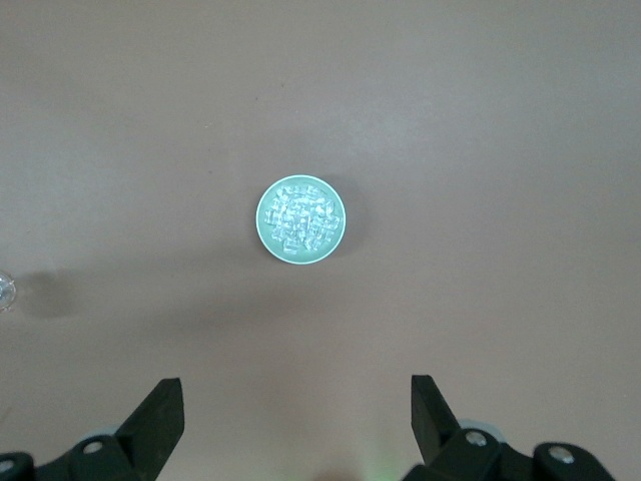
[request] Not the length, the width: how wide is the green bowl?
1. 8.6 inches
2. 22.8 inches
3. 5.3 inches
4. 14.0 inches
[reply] 3
